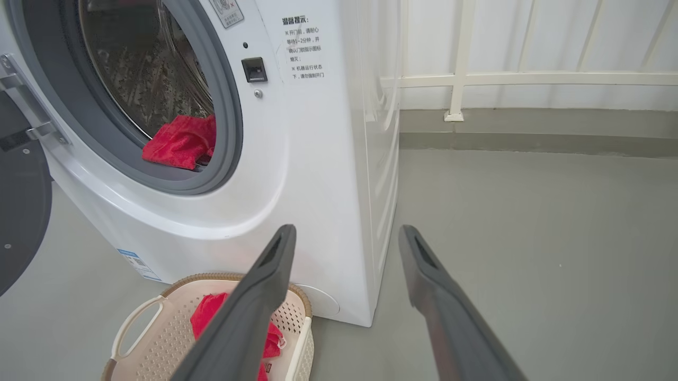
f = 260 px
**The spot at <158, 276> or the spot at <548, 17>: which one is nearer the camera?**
the spot at <158, 276>

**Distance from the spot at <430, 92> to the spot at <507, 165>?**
40.7 centimetres

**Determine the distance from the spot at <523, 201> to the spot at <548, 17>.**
61.7 centimetres

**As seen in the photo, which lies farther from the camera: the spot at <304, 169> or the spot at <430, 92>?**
the spot at <430, 92>

